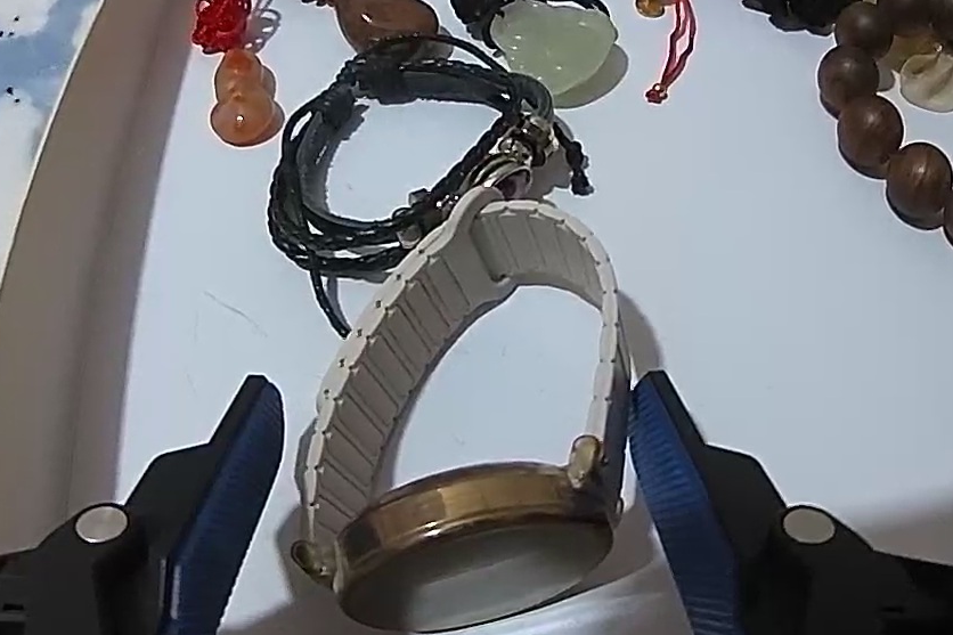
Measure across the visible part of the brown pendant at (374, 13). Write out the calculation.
Real size ≈ 2.6 cm
Edge pixels: (339, 21), (426, 2)
Size in pixels = √((426 - 339)² + (21 - 2)²) = 89 px
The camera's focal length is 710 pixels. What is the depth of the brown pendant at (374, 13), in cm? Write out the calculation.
Distance = focal length × real size / size in pixels = 710 × 2.6 / 89 = 20.7 cm
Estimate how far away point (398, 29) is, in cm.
19.3
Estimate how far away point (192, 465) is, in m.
0.087
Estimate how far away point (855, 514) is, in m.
0.120
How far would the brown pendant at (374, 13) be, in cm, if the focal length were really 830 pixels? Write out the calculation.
Distance = focal length × real size / size in pixels = 830 × 2.6 / 89 = 24.2 cm
